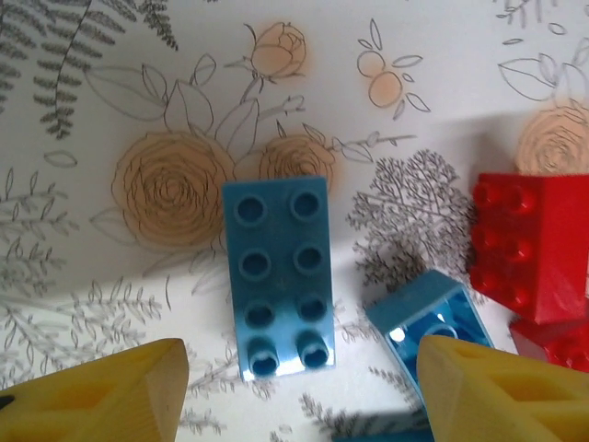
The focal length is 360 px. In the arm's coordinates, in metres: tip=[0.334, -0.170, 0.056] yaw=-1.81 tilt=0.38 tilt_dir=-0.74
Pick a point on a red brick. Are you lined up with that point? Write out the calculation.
Red brick: at (531, 241)
Going straight down, the gripper lands at: (292, 324)
Offset right in the picture ≈ 0.078 m
Offset up in the picture ≈ 0.024 m
Picture right, in the arm's axes = (cos(yaw), sin(yaw)) = (cos(-1.81), sin(-1.81)) = (-0.237, -0.972)
Picture up, in the arm's axes = (-sin(yaw), cos(yaw)) = (0.972, -0.237)
Move = offset right × picture right + offset up × picture up = 0.078 × (-0.237, -0.972) + 0.024 × (0.972, -0.237) = (0.005, -0.082) m
Target = tip + move = (0.334, -0.170) + (0.005, -0.082) = (0.339, -0.252) m
Length of the move = √(0.005² + (-0.082)²) = 0.082 m
Lined up (within 0.02 m)? 0.082 ≥ 0.02, so no
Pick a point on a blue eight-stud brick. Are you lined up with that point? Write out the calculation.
Blue eight-stud brick: at (280, 276)
Going straight down, the gripper lands at: (292, 324)
Offset right in the picture ≈ -0.003 m
Offset up in the picture ≈ 0.016 m
Picture right, in the arm's axes = (cos(yaw), sin(yaw)) = (cos(-1.81), sin(-1.81)) = (-0.237, -0.972)
Picture up, in the arm's axes = (-sin(yaw), cos(yaw)) = (0.972, -0.237)
Move = offset right × picture right + offset up × picture up = -0.003 × (-0.237, -0.972) + 0.016 × (0.972, -0.237) = (0.016, -0.001) m
Target = tip + move = (0.334, -0.170) + (0.016, -0.001) = (0.350, -0.171) m
Length of the move = √(0.016² + (-0.001)²) = 0.016 m
Lined up (within 0.02 m)? 0.016 < 0.02, so yes
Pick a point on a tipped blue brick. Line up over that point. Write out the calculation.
Tipped blue brick: at (429, 319)
Going straight down, the gripper lands at: (292, 324)
Offset right in the picture ≈ 0.047 m
Offset up in the picture ≈ -0.003 m
Picture right, in the arm's axes = (cos(yaw), sin(yaw)) = (cos(-1.81), sin(-1.81)) = (-0.237, -0.972)
Picture up, in the arm's axes = (-sin(yaw), cos(yaw)) = (0.972, -0.237)
Move = offset right × picture right + offset up × picture up = 0.047 × (-0.237, -0.972) + (-0.003) × (0.972, -0.237) = (-0.014, -0.045) m
Target = tip + move = (0.334, -0.170) + (-0.014, -0.045) = (0.320, -0.215) m
Length of the move = √((-0.014)² + (-0.045)²) = 0.047 m
Lined up to begin with (within 0.02 m)? 0.047 ≥ 0.02, so no
